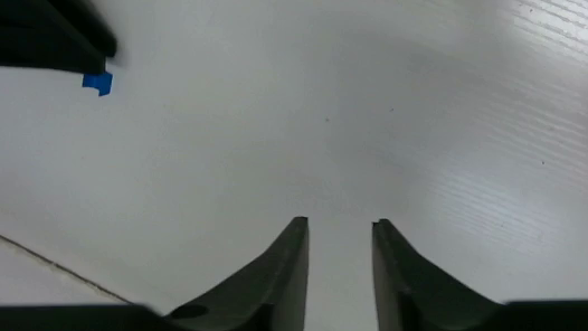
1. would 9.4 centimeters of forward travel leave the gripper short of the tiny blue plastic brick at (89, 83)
Yep
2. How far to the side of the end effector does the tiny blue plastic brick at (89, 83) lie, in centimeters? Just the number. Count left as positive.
+18.0
